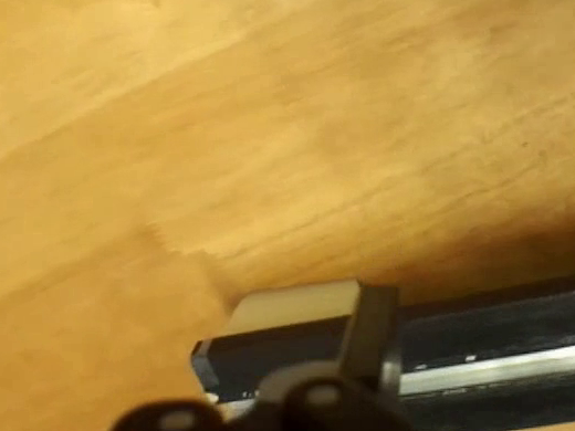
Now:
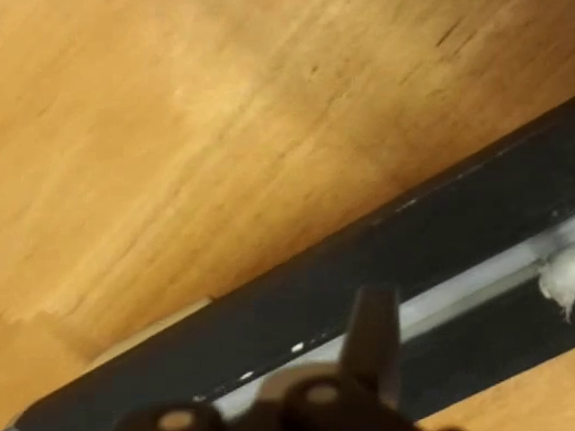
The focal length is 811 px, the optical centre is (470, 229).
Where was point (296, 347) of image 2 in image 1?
[468, 359]
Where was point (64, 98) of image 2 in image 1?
[311, 100]
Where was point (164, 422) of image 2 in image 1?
on the gripper
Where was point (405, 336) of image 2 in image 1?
[551, 372]
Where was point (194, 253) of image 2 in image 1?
[358, 244]
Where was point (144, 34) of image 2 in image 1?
[403, 76]
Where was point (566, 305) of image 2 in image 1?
out of view
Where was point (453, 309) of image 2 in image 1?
out of view
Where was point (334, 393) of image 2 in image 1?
on the gripper
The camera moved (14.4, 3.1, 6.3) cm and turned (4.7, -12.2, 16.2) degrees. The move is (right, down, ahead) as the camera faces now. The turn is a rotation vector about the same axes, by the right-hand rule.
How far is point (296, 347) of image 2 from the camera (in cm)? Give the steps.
Match in image 1: (468, 359)
Lens distortion: small
With the camera's turn undone = (468, 359) rotated by (-4.7, 12.2, -16.2) degrees = (691, 402)
Parallax in x = 691 − 296 = 395 px
Pixels from centre = 691 − 470 = 221 px
Depth = (focal length × move right − pixels from centre × move ahead) ÷ parallax = (811 × 14.4 − 221 × 6.3) ÷ 395 = (11678.4 − 1392.3) ÷ 395 = 10286.1 ÷ 395 = 26.0 cm
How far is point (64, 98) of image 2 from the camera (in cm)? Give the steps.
Match in image 1: (311, 100)
Lens distortion: small
With the camera's turn undone = (311, 100) rotated by (-4.7, 12.2, -16.2) degrees = (465, 193)
Parallax in x = 465 − 64 = 401 px
Pixels from centre = 465 − 470 = -5 px
Depth = (focal length × move right − pixels from centre × move ahead) ÷ parallax = (811 × 14.4 − (-5) × 6.3) ÷ 401 = (11678.4 − (-31.5)) ÷ 401 = 11709.9 ÷ 401 = 29.2 cm
